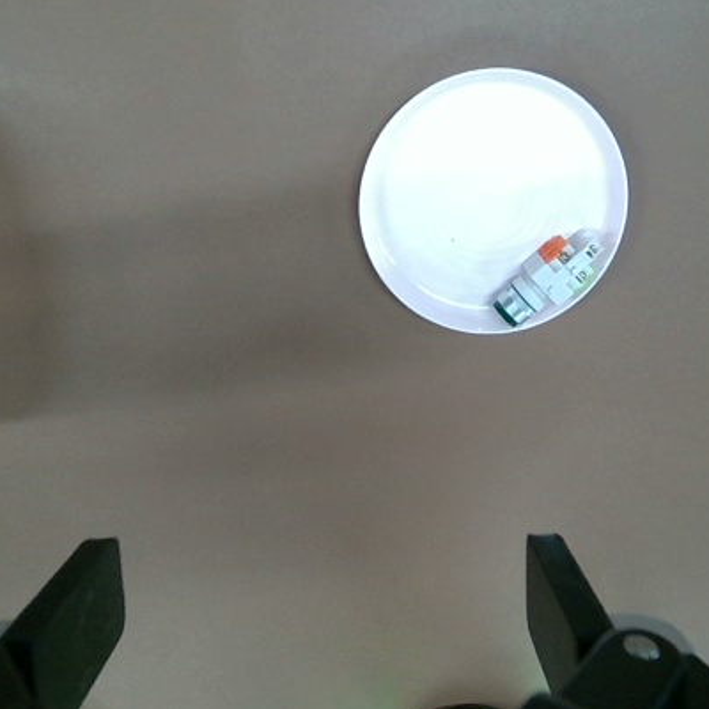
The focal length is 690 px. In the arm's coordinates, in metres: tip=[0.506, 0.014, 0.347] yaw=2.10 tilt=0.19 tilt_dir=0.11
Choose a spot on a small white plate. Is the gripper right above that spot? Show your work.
Small white plate: at (497, 162)
Spot straight below the gripper: (385, 245)
Error right in the image ≈ 0.077 m
Error up in the image ≈ 0.059 m
Image right, in the arm's axes = (cos(yaw), sin(yaw)) = (cos(2.10), sin(2.10)) = (-0.505, 0.863)
Image up, in the arm's axes = (-sin(yaw), cos(yaw)) = (-0.863, -0.505)
Move = error right · image right + error up · image up = 0.077 · (-0.505, 0.863) + 0.059 · (-0.863, -0.505) = (-0.090, 0.037) m
New position = tip + move = (0.506, 0.014) + (-0.090, 0.037) = (0.416, 0.051) m
Distance to move = √((-0.090)² + 0.037²) = 0.097 m
Lined up (within 0.02 m)? 0.097 ≥ 0.02, so no
